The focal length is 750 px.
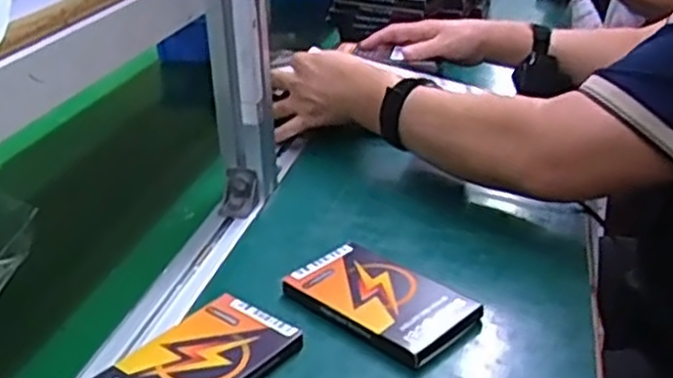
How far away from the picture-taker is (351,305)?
1.784ft

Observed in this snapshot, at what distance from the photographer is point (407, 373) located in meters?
0.50

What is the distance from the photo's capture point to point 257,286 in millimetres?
616

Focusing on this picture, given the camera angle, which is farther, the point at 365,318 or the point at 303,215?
the point at 303,215

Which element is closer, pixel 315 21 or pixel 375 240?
pixel 375 240

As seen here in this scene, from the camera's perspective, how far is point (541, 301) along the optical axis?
56.4 cm

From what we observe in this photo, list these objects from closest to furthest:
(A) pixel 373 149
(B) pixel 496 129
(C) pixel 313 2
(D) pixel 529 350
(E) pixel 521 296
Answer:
(D) pixel 529 350 → (E) pixel 521 296 → (B) pixel 496 129 → (A) pixel 373 149 → (C) pixel 313 2

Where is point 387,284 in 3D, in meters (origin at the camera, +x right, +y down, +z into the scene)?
(0.038, 0.072, 0.564)

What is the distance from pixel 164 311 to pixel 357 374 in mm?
165

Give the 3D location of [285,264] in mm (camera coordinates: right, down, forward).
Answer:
(-43, 64, 644)

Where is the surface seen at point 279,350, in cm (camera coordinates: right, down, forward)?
(-3.8, 11.0, 51.0)

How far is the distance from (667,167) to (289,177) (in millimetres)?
356

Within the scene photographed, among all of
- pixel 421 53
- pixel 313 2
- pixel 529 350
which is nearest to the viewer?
pixel 529 350

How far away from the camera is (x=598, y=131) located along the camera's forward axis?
58.2 cm

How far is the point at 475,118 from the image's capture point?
24.88 inches

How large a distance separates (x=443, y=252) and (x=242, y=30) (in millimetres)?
252

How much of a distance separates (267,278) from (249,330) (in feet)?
0.33

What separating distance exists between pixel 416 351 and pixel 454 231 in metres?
0.18

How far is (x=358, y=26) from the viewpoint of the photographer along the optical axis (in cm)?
100.0

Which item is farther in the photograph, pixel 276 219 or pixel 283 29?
pixel 283 29

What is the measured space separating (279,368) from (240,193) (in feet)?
0.76

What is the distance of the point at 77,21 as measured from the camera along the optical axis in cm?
47.6

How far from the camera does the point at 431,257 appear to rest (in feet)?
2.07
